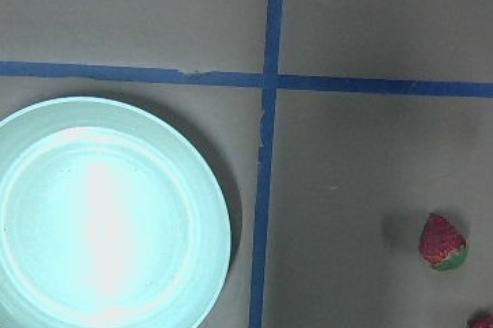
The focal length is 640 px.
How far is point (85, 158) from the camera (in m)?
0.448
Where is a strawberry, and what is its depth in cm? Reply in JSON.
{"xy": [443, 247], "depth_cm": 44.0}
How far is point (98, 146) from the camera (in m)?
0.445
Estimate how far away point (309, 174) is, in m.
0.456
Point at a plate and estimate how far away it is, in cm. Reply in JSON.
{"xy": [89, 225], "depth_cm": 46.1}
